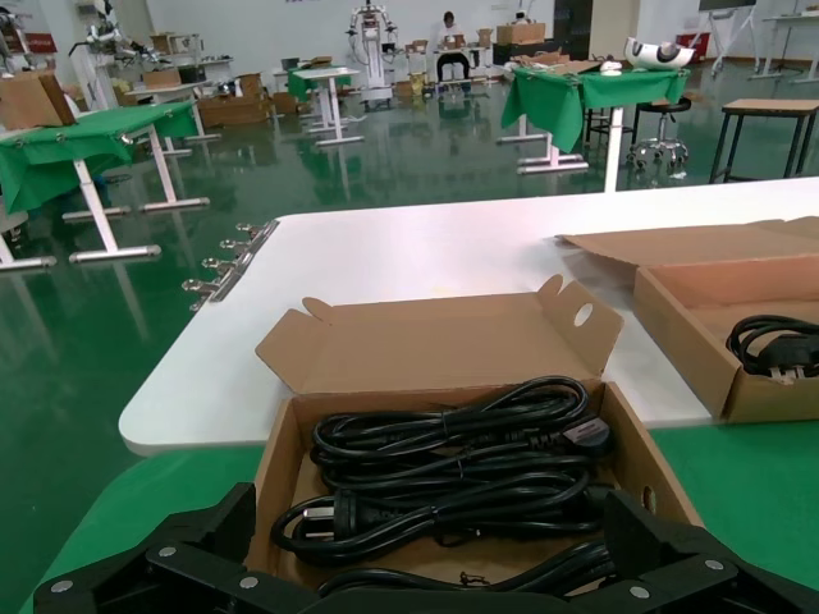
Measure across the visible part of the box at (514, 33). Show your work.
Physical size ≈ 50.3 cm
Opposite edges: (497, 33), (545, 33)
Size in the image = 545 - 497 = 48 px
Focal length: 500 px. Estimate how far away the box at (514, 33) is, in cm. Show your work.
Distance from the camera = focal length · physical size / size in the image = 500 · 50.3 / 48 = 524.0 cm
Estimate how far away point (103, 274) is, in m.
3.013
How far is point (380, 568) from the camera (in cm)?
28.4
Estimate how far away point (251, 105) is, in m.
6.431
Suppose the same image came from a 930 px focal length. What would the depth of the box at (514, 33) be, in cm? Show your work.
Distance from the camera = focal length · physical size / size in the image = 930 · 50.3 / 48 = 974.6 cm
